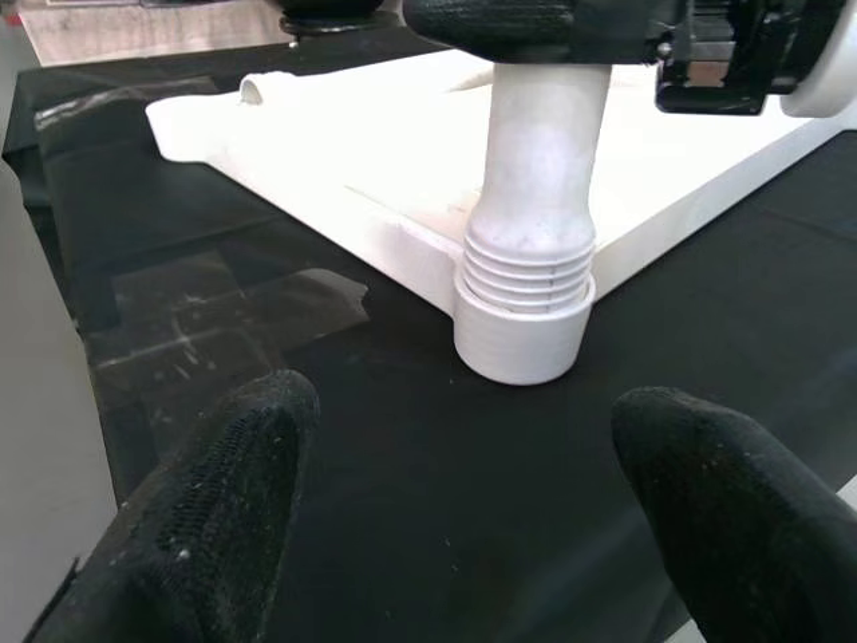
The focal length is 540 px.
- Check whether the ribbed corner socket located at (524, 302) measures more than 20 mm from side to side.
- yes
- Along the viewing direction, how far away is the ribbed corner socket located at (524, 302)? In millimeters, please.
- roughly 171 mm
